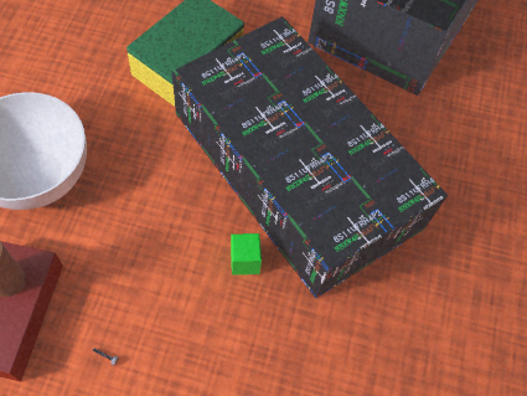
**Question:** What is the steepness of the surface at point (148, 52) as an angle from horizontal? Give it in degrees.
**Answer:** 1

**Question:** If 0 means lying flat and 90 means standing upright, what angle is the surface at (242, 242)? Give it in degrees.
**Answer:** 0

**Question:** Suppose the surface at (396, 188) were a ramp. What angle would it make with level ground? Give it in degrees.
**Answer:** 0

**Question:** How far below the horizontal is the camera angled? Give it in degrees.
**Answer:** 60

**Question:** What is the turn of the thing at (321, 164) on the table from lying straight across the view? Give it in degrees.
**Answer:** 55

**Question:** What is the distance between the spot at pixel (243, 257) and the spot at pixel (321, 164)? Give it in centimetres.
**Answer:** 9

